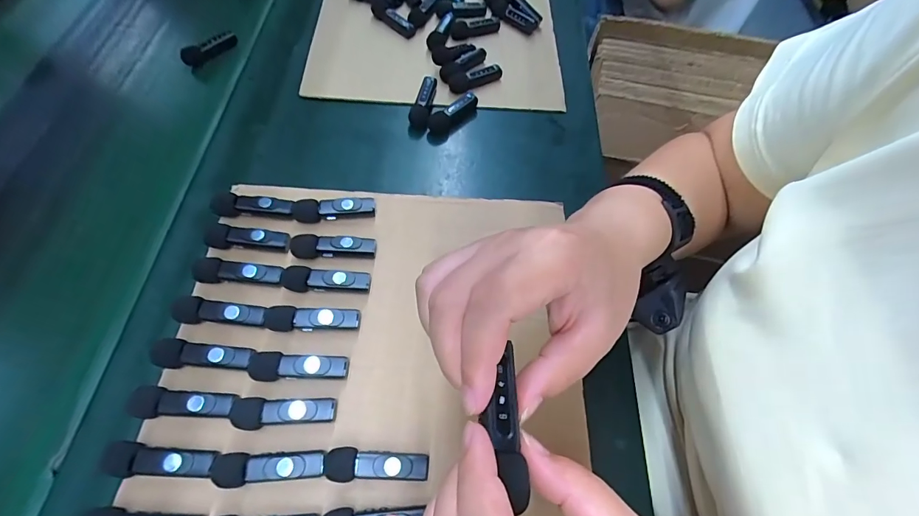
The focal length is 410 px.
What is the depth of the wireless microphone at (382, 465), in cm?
26.2
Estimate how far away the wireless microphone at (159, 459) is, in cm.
25.1
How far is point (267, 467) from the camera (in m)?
0.248
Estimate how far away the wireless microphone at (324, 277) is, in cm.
31.5
